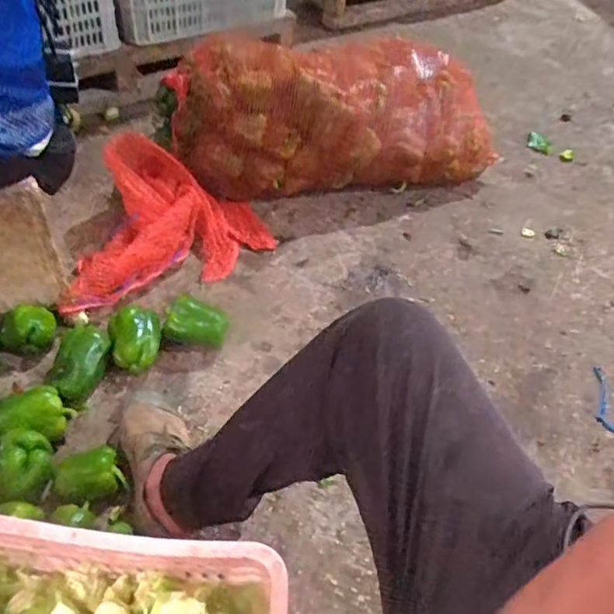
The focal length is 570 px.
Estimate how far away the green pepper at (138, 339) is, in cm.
101.8
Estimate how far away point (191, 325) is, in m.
1.011
